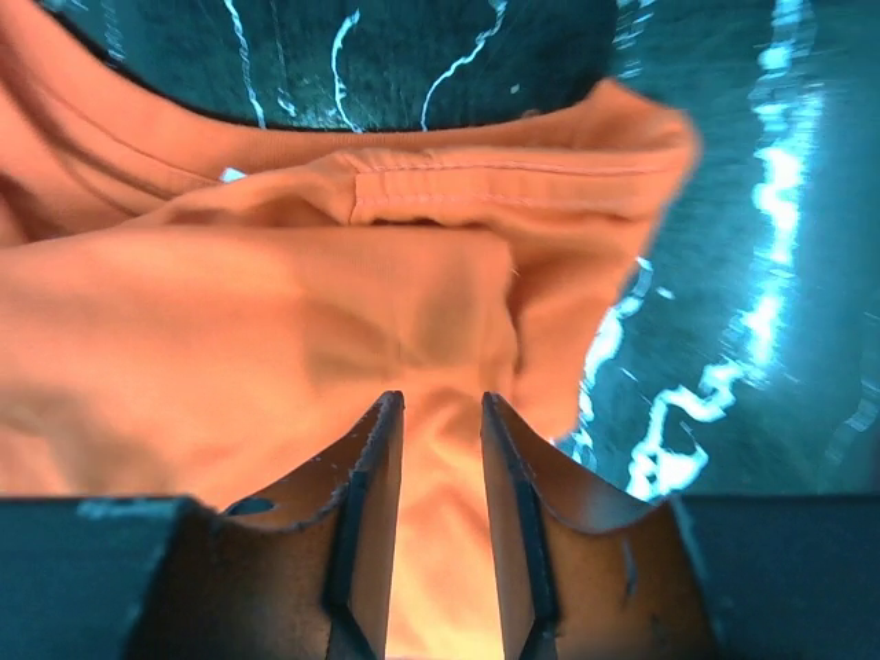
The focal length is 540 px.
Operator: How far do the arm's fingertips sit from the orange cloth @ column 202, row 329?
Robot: 2.8 inches
